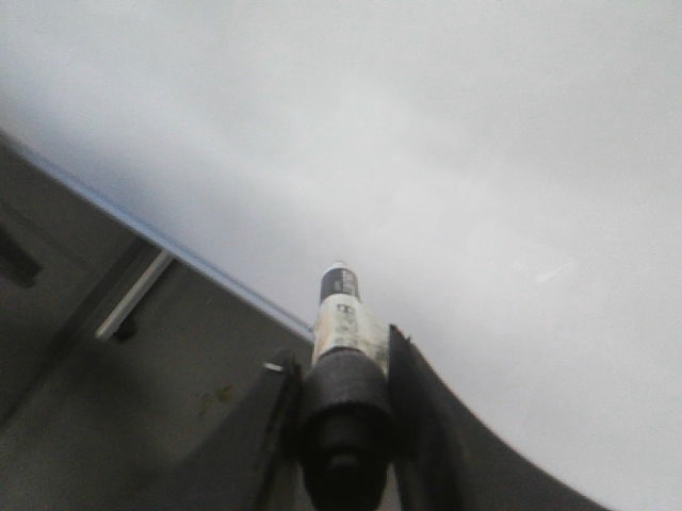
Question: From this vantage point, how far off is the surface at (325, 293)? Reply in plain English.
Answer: Looking through the camera, the surface at (325, 293) is about 14.7 cm away.

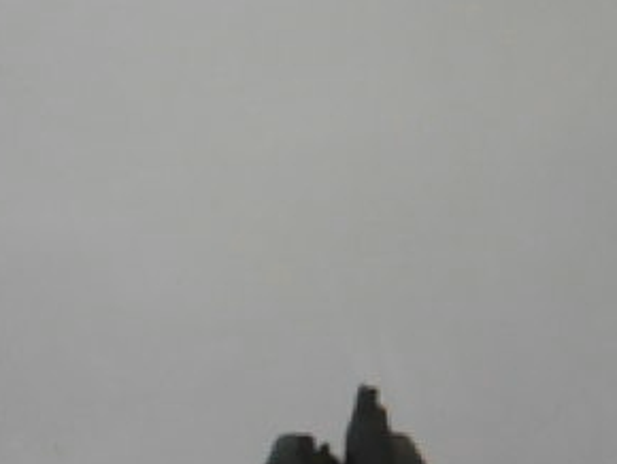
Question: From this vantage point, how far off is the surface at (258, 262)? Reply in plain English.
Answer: Looking through the camera, the surface at (258, 262) is about 33.2 cm away.

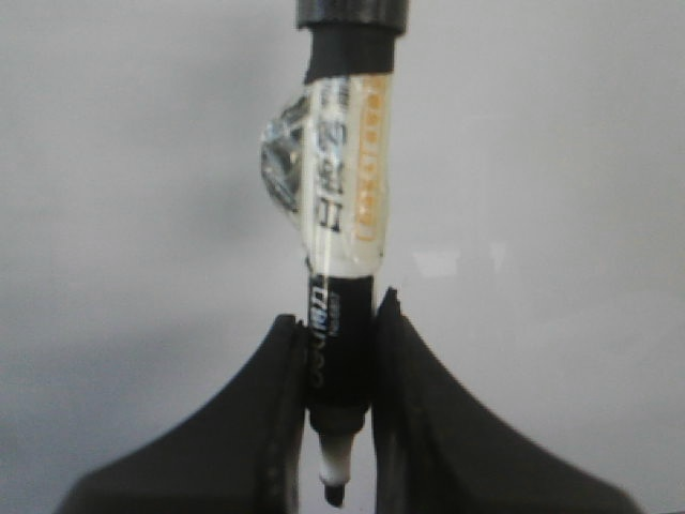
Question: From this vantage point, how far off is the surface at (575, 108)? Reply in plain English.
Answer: Looking through the camera, the surface at (575, 108) is about 20.9 cm away.

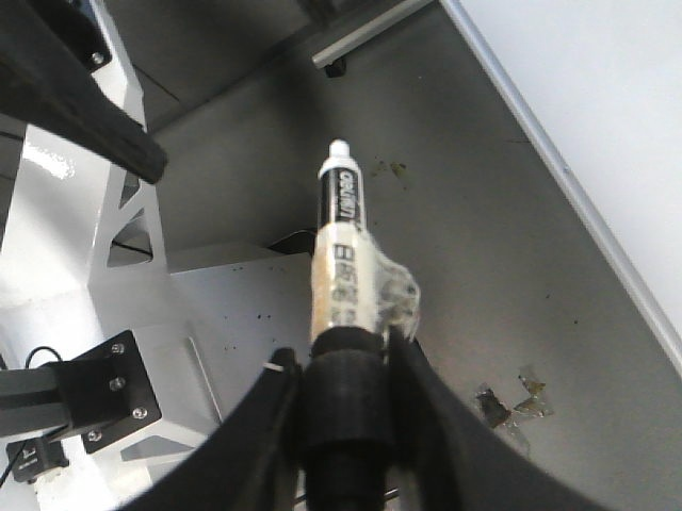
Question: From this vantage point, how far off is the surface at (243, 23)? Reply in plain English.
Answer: Looking through the camera, the surface at (243, 23) is about 109.1 cm away.

